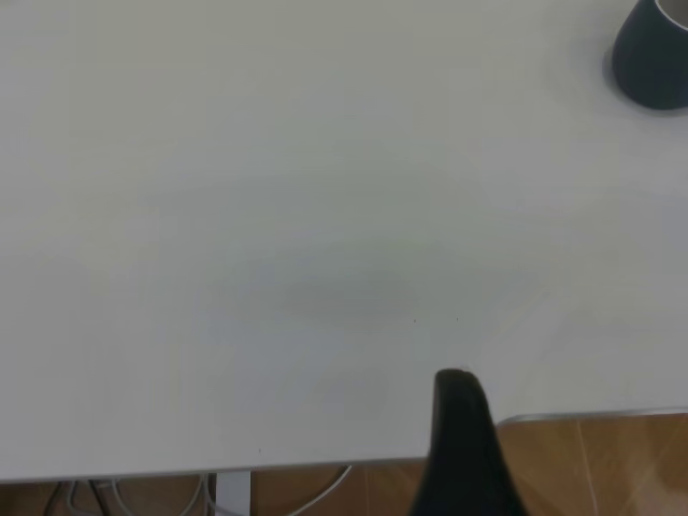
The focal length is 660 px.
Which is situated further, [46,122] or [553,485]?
[553,485]

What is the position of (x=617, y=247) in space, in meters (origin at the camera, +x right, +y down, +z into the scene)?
(0.204, -0.014, 0.508)

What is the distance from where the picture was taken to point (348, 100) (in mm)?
570

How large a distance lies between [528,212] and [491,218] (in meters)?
0.030

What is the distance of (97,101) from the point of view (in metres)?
0.570

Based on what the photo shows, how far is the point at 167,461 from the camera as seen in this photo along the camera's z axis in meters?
0.442

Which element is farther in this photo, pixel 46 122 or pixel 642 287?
pixel 46 122

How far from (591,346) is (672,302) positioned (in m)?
0.072

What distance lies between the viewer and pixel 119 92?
1.882 feet

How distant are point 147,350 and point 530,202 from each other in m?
0.313

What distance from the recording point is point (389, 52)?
23.36 inches

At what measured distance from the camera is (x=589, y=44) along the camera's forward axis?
59.5 centimetres

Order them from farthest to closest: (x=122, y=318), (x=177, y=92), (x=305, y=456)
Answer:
(x=177, y=92)
(x=122, y=318)
(x=305, y=456)

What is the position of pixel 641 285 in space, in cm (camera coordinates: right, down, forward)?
(21.5, 1.5, 49.4)

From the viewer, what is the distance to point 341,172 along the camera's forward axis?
538 millimetres

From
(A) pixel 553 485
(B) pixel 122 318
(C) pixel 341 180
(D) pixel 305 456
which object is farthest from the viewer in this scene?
(A) pixel 553 485

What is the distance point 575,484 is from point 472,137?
0.952 meters

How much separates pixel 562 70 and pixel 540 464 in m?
0.918

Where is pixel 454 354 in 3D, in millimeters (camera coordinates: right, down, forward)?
(74, 63, 472)

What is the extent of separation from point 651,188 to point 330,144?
26.1cm

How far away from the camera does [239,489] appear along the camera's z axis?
1177 millimetres

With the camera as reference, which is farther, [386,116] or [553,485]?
[553,485]

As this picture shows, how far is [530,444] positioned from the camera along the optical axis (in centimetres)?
130.4
